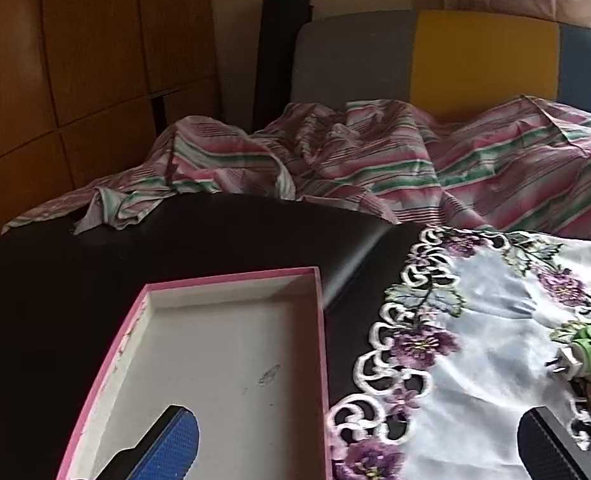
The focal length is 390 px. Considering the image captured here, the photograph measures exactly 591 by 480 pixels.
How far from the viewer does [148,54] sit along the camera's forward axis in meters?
1.209

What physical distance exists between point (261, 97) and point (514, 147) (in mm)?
869

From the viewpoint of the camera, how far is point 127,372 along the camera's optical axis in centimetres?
32.6

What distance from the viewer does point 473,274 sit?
0.400m

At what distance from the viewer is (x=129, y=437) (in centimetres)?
26.1

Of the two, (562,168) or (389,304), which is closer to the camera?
(389,304)

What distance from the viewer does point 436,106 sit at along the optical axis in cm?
91.7

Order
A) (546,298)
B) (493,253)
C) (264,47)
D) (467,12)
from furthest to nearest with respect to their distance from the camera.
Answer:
(264,47)
(467,12)
(493,253)
(546,298)

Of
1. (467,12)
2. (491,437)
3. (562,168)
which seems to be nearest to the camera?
(491,437)

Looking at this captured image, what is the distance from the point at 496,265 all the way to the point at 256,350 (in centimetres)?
28.9

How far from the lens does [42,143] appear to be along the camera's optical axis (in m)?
0.941

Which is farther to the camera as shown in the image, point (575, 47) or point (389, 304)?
point (575, 47)

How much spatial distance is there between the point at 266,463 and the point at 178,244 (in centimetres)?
38.3

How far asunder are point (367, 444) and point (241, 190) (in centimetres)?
59.9

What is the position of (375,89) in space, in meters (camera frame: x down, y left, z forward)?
(-0.418, -0.206, 1.000)

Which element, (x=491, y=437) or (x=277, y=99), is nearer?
(x=491, y=437)

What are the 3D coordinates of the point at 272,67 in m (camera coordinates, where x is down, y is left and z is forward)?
(-0.579, 0.092, 1.218)

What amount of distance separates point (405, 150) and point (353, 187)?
0.139 m

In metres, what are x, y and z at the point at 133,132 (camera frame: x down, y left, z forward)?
(-0.381, 0.568, 1.238)

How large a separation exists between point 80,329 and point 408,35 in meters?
1.003

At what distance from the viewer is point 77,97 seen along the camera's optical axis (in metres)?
1.015

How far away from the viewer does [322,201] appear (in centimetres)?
68.3

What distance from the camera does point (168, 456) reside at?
0.293 ft
